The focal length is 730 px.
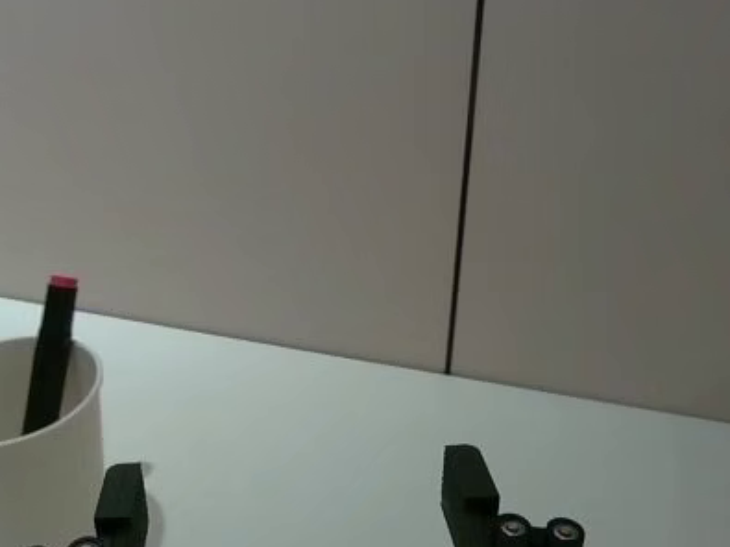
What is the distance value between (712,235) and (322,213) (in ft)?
0.785

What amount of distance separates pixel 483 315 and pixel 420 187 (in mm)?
102

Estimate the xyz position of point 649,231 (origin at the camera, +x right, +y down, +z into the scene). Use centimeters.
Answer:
(16.9, -2.5, 45.8)

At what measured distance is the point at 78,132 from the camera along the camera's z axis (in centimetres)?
52.3

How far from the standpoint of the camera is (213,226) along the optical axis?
535mm

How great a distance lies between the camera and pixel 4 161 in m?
0.551

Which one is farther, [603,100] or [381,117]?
[381,117]

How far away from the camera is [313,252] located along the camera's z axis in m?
0.524

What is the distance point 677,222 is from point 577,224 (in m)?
0.055

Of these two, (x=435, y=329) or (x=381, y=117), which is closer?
(x=381, y=117)

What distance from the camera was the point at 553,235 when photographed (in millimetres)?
474

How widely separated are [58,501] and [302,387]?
22.5 centimetres

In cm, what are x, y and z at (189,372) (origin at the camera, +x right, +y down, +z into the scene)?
(-13.3, 7.5, 53.9)

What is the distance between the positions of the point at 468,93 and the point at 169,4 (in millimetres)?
201

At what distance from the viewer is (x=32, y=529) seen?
32.7 centimetres

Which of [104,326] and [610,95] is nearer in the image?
[610,95]

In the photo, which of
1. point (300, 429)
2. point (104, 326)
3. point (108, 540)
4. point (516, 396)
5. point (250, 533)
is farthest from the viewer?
point (104, 326)

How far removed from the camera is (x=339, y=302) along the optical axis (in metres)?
0.540

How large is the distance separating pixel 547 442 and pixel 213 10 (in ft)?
1.157

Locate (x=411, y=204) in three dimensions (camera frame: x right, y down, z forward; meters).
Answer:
(0.029, -0.046, 0.489)

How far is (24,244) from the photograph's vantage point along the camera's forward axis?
587 mm

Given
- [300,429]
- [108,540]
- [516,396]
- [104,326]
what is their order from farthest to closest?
[104,326]
[516,396]
[300,429]
[108,540]

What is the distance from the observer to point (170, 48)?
1.561ft
